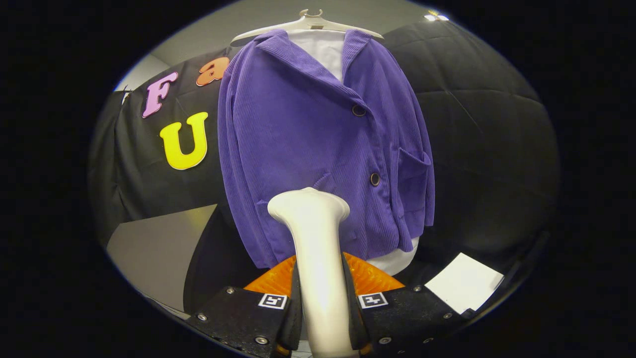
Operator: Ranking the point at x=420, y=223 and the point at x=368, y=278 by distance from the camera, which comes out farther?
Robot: the point at x=420, y=223
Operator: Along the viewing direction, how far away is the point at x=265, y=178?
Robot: 0.220 metres
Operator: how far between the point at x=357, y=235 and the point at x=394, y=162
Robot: 0.148 metres
